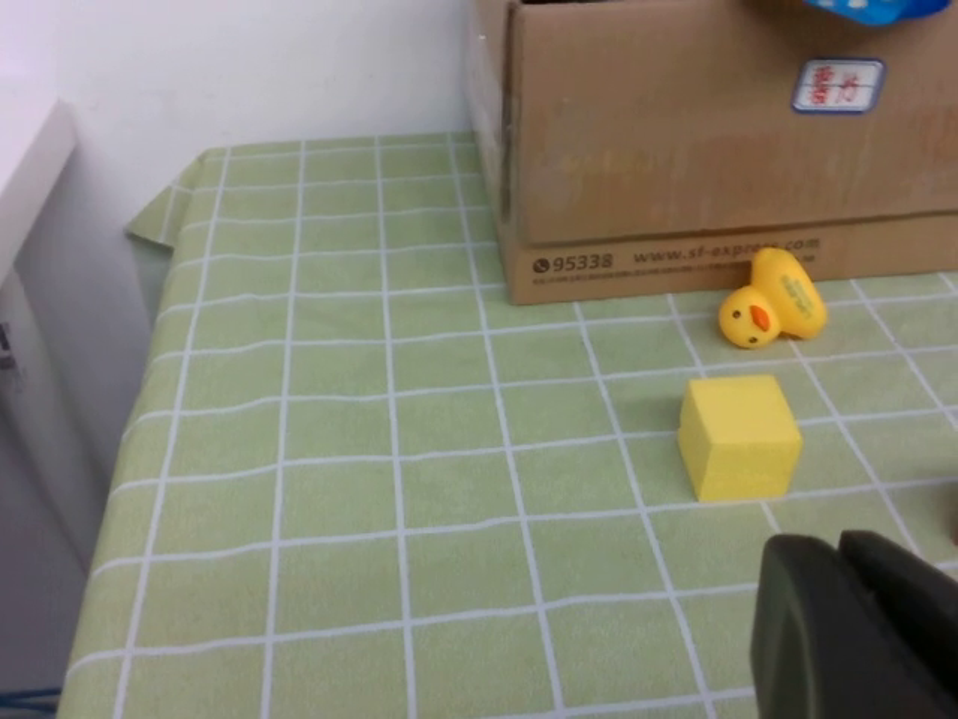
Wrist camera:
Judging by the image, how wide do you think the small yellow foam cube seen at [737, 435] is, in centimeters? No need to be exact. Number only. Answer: 5
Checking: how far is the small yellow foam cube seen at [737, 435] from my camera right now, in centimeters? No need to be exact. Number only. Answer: 35
